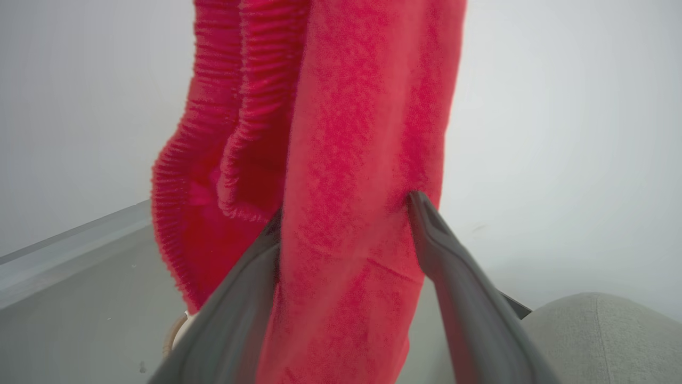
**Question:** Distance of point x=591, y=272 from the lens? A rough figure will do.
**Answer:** Roughly 59 cm.

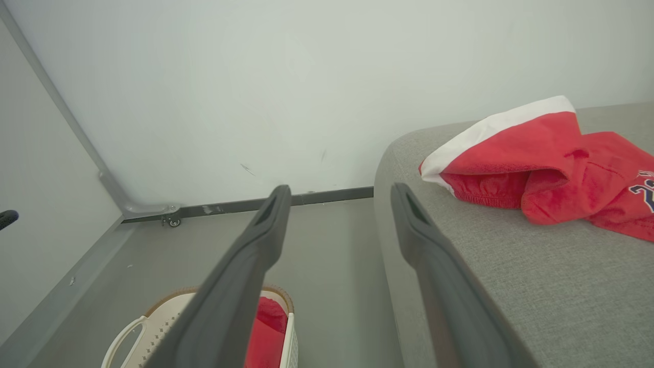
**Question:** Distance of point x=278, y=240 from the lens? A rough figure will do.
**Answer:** Roughly 9 cm.

